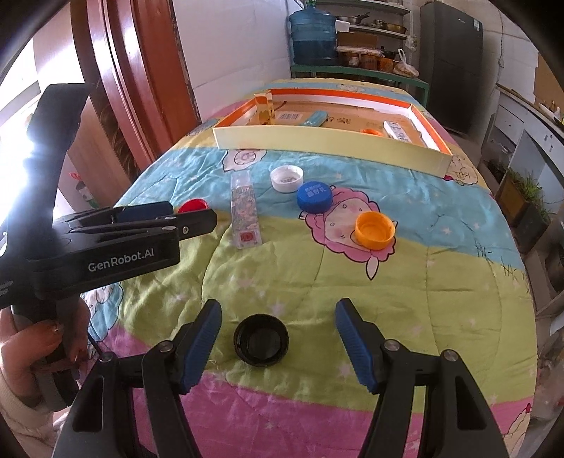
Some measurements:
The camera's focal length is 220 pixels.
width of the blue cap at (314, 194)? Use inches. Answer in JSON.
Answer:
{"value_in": 1.1}
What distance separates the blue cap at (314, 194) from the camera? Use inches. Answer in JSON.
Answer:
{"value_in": 6.8}
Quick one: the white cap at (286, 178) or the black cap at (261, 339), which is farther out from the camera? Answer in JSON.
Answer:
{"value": "white cap"}
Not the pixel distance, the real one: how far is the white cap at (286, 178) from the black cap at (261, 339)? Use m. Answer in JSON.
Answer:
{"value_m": 0.146}
